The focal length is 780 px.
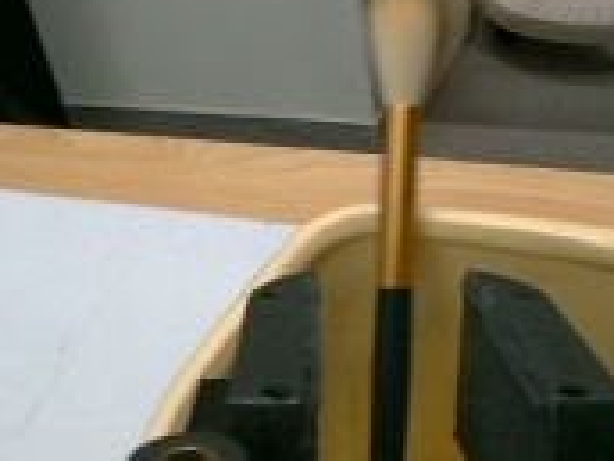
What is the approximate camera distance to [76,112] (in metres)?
1.732

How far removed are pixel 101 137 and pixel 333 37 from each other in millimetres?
1018

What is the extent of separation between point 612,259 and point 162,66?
5.108ft

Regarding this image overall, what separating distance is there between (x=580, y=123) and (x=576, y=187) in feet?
4.078

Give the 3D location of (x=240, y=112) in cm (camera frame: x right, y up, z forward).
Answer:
(-13.4, 23.9, 162.0)

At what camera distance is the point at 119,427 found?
26.7 centimetres

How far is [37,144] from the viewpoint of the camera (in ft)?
1.657

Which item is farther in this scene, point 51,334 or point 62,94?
point 62,94

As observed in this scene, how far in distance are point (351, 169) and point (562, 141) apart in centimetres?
118.6

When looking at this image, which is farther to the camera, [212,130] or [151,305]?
[212,130]

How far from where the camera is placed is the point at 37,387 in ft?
0.954

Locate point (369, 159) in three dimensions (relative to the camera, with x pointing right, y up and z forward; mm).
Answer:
(34, 37, 418)

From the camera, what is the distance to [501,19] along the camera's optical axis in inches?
71.18

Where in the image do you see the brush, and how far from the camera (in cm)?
(394,326), 13.0 cm

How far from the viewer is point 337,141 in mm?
1503

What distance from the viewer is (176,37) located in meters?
1.564

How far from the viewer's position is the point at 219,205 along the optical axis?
40.6 cm

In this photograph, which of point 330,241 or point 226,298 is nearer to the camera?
point 330,241
